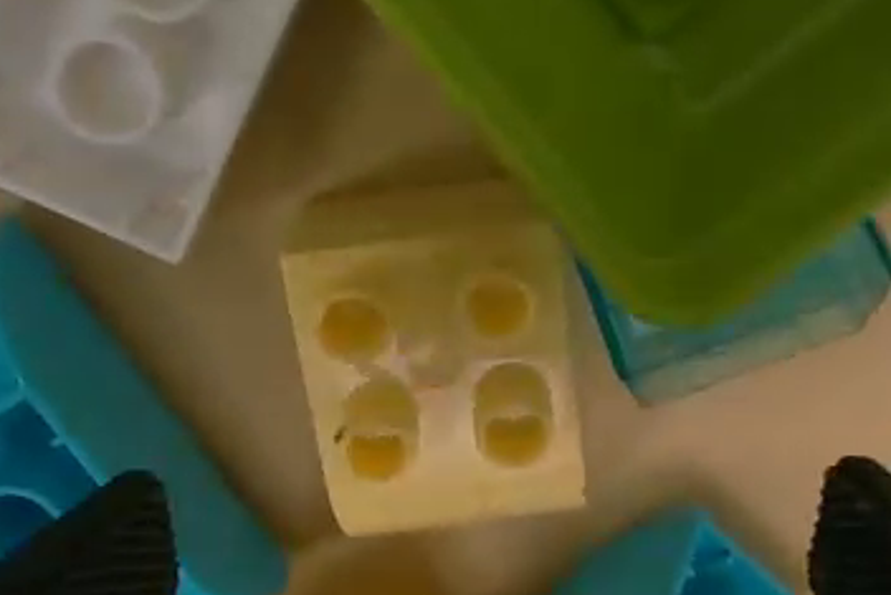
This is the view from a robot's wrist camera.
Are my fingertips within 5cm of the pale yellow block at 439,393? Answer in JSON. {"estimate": true}
